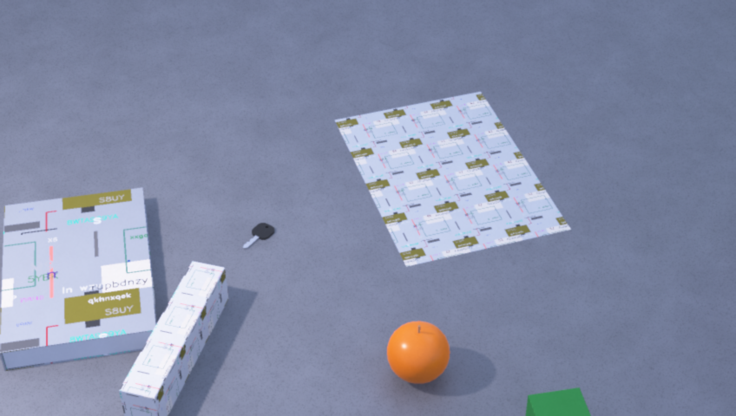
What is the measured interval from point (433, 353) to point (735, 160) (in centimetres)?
55.3

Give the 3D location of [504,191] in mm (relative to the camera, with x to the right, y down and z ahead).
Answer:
(171, -21, 1532)

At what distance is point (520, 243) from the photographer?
1.460 meters

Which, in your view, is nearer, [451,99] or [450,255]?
[450,255]

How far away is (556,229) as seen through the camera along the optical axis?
1478mm

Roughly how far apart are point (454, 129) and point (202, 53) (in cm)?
39.8

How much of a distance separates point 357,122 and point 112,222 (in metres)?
0.369

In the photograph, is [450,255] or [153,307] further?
[450,255]

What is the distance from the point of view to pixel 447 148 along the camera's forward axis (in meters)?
1.596

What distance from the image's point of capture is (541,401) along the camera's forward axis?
122.1 cm

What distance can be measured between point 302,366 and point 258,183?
313mm

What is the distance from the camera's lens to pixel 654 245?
145.5 cm

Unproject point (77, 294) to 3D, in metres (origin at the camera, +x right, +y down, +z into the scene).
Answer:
(-0.322, 0.096, 1.359)

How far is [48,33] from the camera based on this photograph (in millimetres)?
1808

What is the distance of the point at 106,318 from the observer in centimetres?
133.1

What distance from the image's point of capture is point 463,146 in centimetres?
160.0

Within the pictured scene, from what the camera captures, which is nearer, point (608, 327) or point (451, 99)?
point (608, 327)

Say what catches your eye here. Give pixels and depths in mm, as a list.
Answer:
- book (75, 279): 1377 mm
- box (175, 342): 1275 mm
